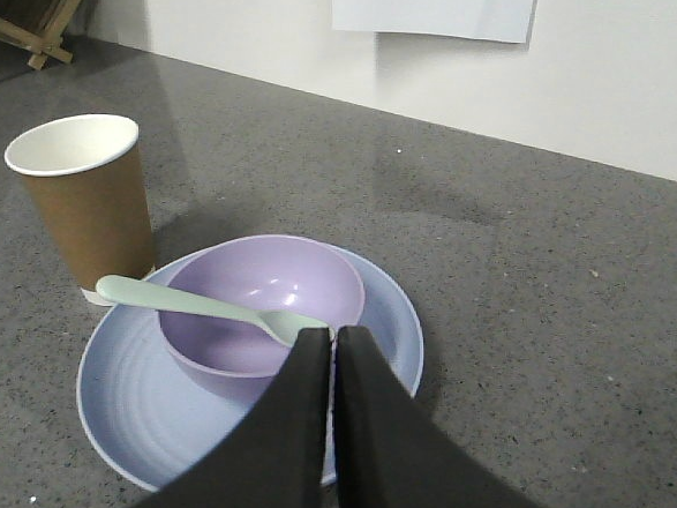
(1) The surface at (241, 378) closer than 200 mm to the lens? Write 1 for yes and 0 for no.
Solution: 0
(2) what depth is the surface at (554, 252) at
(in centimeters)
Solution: 49.9
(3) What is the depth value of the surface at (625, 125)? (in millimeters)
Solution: 584
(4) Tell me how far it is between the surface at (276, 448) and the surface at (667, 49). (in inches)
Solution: 23.2
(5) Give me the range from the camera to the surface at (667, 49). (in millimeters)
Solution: 527
